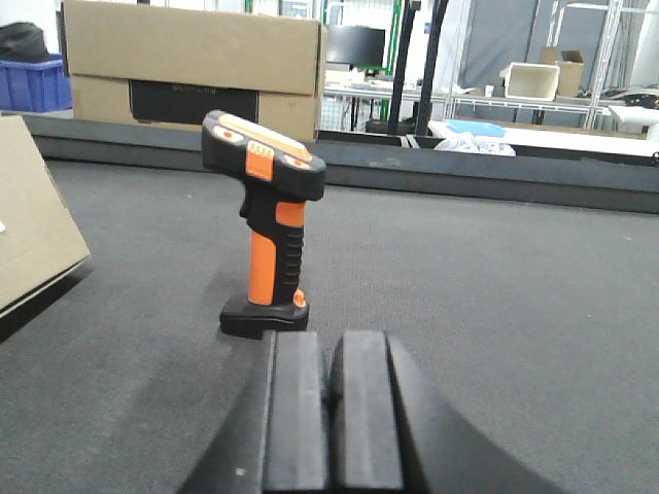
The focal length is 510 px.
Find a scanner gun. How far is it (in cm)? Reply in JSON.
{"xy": [267, 227], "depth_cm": 42.1}
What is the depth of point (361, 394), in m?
0.093
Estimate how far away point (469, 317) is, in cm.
50.6
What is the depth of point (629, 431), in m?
0.362
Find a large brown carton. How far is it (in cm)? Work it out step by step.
Pixel: (191, 61)
Edges: (66, 57), (323, 82)
Size in the image = √((323 − 66)² + (82 − 57)²) = 258 px
Real size ≈ 47.9 cm
Depth = focal length × real size ÷ size in the image = 510 × 47.9 ÷ 258 = 94.7 cm
